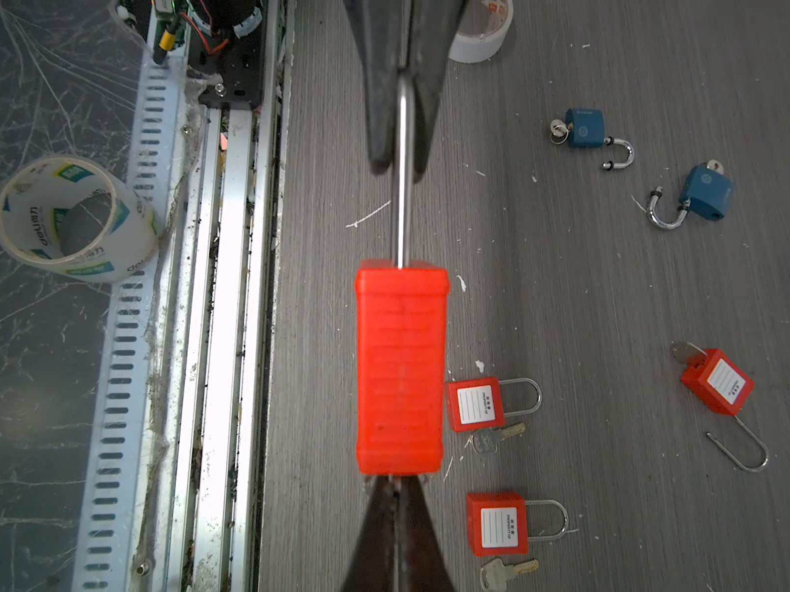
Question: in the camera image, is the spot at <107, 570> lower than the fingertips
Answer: Yes.

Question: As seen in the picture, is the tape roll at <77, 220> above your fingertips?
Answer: Yes.

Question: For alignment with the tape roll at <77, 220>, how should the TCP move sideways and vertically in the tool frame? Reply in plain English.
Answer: Go 28.3 centimeters to the left and 1.3 centimeters up.

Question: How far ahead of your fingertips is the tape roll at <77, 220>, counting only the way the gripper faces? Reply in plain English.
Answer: Something like 23.6 centimeters.

